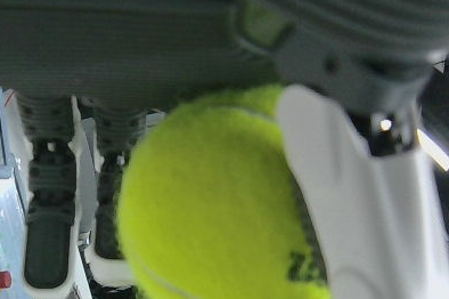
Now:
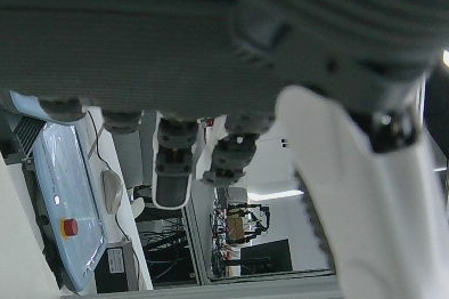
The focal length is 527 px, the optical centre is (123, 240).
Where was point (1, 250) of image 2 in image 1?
out of view
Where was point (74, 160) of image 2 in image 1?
[13, 211]
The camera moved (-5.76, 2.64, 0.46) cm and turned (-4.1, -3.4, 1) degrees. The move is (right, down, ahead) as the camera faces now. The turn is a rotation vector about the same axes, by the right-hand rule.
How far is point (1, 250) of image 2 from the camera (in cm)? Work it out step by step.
Match in image 1: out of view, so can't triangulate
Estimated depth ≈ 57.1 cm
